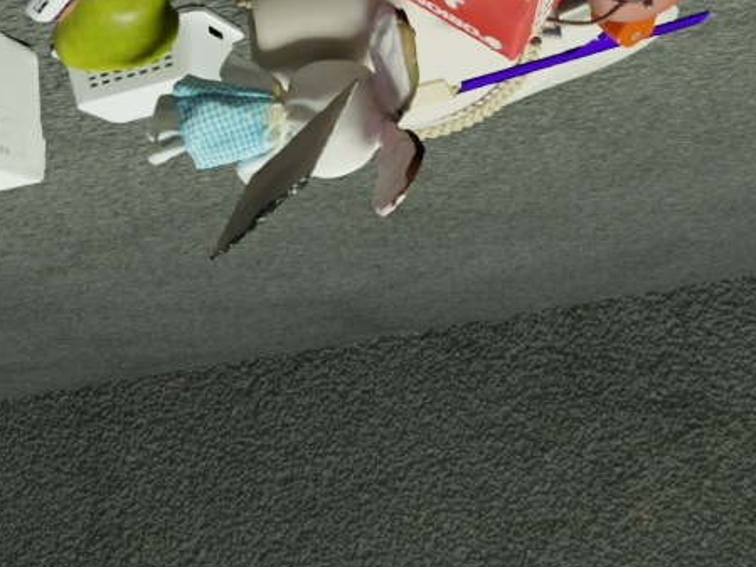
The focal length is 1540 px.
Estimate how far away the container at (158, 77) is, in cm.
115.0
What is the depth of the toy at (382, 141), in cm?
100.4
